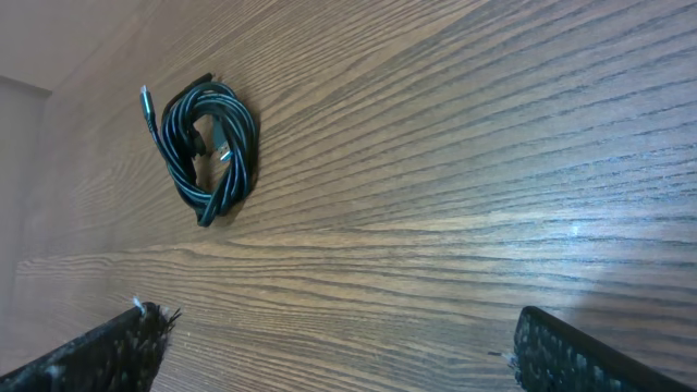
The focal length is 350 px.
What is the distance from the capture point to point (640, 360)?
138 millimetres

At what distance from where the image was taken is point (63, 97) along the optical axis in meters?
0.734

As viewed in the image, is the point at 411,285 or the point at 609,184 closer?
the point at 609,184

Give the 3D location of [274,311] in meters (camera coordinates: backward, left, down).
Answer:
(-0.262, 0.052, 0.087)

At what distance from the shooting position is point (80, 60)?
68.0cm

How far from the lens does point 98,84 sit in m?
0.603

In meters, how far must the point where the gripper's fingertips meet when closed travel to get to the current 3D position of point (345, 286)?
0.135

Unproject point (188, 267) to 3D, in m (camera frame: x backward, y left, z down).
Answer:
(-0.343, 0.152, 0.071)

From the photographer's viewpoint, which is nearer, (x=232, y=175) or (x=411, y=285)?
(x=411, y=285)

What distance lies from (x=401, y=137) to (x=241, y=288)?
179 mm

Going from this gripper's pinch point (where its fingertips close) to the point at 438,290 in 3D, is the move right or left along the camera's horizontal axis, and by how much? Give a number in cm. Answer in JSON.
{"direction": "right", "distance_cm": 5.0}

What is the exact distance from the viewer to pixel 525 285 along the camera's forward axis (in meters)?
0.166

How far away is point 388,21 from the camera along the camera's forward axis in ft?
0.785

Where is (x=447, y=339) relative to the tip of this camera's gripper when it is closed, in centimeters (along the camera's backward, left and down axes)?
(-8.9, -5.3, 4.1)

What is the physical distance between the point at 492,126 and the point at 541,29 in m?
0.053

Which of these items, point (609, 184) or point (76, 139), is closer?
point (609, 184)

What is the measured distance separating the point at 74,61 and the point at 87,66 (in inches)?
2.11

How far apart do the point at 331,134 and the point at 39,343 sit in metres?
0.665

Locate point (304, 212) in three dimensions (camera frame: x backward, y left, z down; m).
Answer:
(-0.260, 0.030, 0.014)

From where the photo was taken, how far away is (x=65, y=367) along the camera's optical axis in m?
0.061

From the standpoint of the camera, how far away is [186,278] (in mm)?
341

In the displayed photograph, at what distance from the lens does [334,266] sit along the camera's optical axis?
0.235 m

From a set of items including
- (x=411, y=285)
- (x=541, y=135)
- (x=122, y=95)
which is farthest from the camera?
(x=122, y=95)

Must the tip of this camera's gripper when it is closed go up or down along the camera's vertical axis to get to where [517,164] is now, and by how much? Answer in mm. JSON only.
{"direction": "up", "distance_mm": 50}

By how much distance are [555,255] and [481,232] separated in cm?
3.4

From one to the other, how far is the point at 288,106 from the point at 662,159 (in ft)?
0.774

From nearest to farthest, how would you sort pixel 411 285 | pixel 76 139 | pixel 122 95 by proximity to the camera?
1. pixel 411 285
2. pixel 122 95
3. pixel 76 139
